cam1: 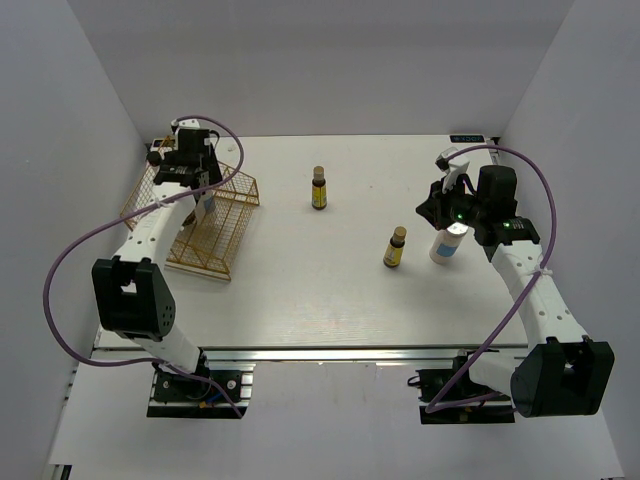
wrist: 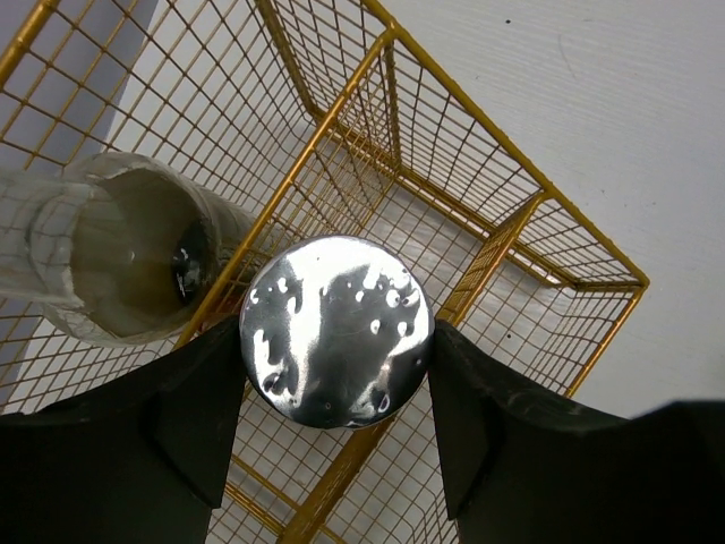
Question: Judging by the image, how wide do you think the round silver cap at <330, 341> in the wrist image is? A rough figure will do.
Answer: ~5 centimeters.

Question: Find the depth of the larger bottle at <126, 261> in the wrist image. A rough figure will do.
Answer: ~13 centimeters.

